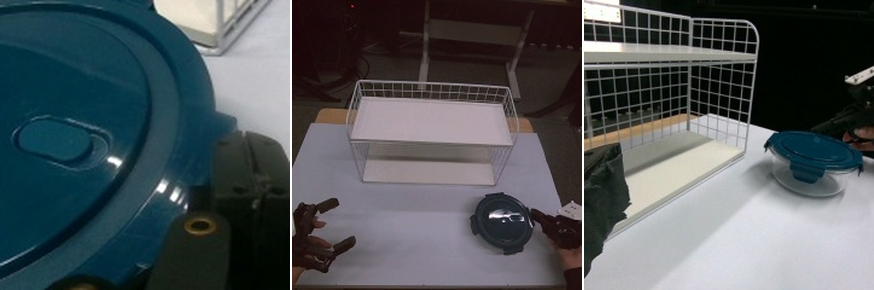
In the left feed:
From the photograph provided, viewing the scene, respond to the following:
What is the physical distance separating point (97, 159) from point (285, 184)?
54mm

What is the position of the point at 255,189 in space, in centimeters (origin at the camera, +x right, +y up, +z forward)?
(2.2, -0.9, 7.5)

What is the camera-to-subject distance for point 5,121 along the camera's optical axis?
0.435 feet

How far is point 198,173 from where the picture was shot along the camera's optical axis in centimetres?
9.8

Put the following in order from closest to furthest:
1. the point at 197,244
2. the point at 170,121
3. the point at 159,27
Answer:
the point at 197,244
the point at 170,121
the point at 159,27

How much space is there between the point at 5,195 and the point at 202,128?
0.056m

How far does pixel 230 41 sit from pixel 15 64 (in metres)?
0.132

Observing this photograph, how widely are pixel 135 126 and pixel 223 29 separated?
0.135 m

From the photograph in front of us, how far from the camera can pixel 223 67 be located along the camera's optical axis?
226 mm

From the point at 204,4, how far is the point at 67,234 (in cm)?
19.2

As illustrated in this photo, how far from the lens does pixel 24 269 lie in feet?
0.304

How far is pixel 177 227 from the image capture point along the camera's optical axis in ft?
0.233

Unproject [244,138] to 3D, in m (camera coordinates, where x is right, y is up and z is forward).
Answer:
(0.026, 0.002, 0.098)

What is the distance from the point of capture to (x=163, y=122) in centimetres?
11.9

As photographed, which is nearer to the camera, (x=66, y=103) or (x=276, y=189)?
(x=276, y=189)

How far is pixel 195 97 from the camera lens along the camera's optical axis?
4.95 inches

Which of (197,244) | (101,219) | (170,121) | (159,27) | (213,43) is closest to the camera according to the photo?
(197,244)

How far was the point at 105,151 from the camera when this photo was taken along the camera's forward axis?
11.2cm

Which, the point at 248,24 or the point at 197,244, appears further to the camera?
the point at 248,24

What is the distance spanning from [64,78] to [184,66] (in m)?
0.044

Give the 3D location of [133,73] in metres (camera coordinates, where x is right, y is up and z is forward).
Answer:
(-0.003, 0.026, 0.141)

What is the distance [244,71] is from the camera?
0.725ft
